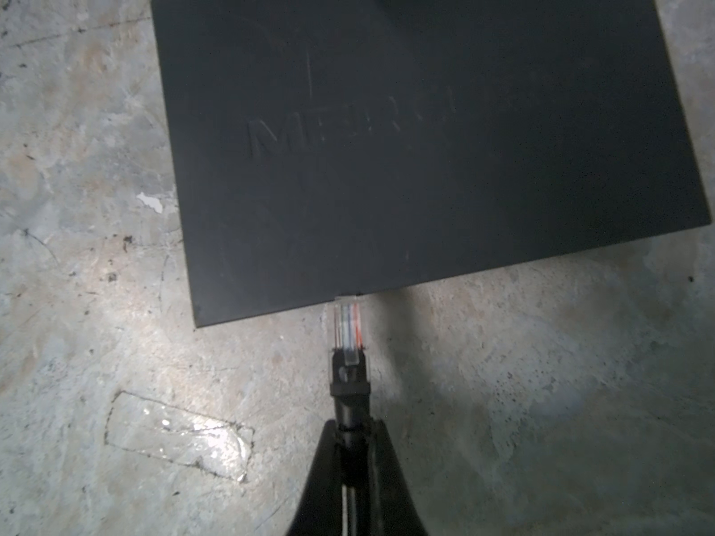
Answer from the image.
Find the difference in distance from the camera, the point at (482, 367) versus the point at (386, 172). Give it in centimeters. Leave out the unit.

2.2

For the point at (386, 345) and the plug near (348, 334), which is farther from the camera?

point at (386, 345)

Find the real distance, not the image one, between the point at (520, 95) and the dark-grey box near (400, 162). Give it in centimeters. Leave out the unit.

4.2

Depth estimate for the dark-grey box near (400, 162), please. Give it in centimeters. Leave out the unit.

9.2

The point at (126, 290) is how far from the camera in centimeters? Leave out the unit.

11.4

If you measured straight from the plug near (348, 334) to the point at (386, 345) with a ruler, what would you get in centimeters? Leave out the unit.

3.1

